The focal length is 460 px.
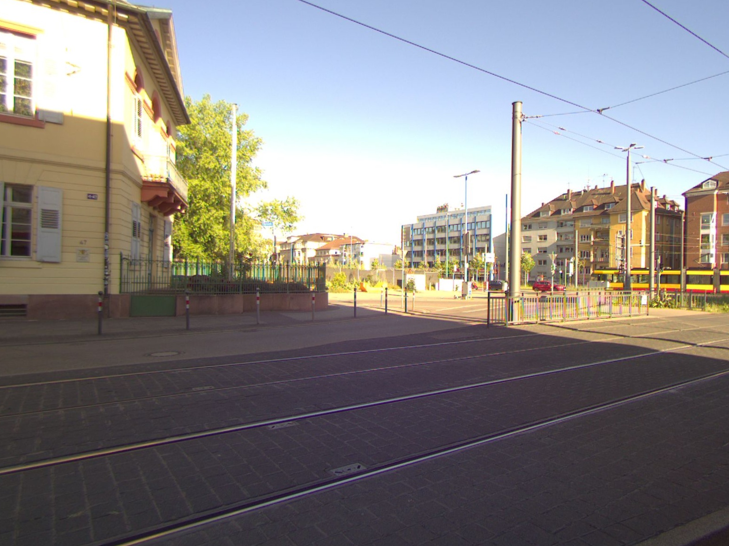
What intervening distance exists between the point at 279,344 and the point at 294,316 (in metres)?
5.80

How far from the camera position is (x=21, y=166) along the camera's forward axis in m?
13.0

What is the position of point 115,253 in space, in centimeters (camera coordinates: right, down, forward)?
(-754, -56, 1421)

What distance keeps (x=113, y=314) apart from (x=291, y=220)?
47498mm

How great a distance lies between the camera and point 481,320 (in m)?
13.5

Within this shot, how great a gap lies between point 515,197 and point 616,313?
6.48 m

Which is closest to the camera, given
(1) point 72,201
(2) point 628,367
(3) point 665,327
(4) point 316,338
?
(2) point 628,367

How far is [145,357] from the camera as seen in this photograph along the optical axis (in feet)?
25.7

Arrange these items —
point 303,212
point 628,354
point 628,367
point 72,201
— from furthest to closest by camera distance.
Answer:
point 303,212 → point 72,201 → point 628,354 → point 628,367

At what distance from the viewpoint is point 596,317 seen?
1484 centimetres

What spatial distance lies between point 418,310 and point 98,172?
38.0ft

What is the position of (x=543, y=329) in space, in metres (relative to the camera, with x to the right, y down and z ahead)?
(4.66, 1.41, 11.85)

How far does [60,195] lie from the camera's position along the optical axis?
13.5 m

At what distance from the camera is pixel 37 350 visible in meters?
8.57

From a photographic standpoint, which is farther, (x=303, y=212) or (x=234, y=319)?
(x=303, y=212)

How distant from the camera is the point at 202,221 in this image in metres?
55.6

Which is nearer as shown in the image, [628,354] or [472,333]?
[628,354]

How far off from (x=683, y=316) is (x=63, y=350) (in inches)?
726

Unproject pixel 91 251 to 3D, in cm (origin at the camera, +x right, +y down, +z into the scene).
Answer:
(-805, -63, 1389)

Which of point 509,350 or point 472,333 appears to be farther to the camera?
point 472,333

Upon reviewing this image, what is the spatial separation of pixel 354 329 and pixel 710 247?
88899mm

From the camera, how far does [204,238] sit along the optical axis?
6568 cm

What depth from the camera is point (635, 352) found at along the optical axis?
8446mm
